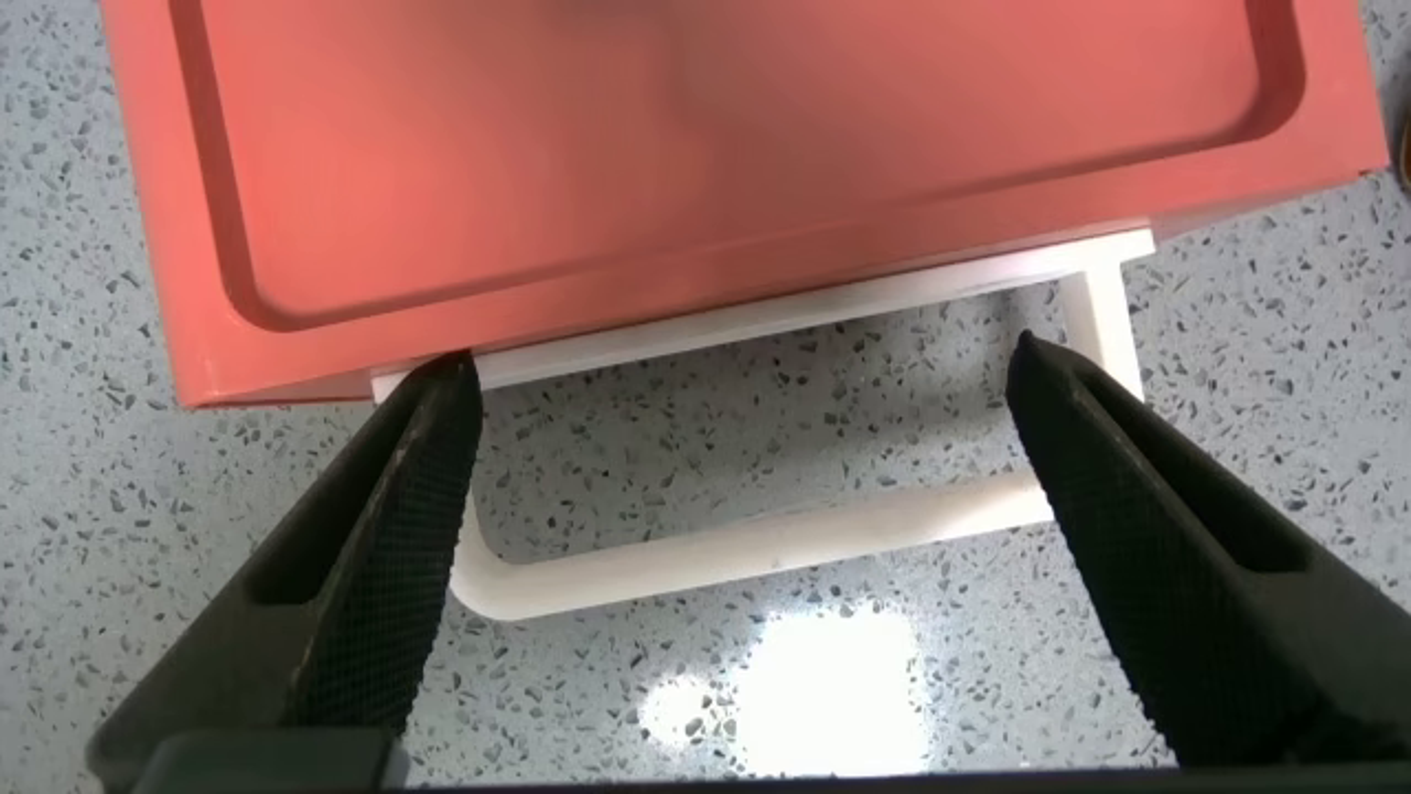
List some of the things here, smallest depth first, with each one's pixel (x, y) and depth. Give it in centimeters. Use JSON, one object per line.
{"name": "red plastic box", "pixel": [334, 192], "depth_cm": 11.8}
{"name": "white plastic frame", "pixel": [1088, 270], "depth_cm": 14.2}

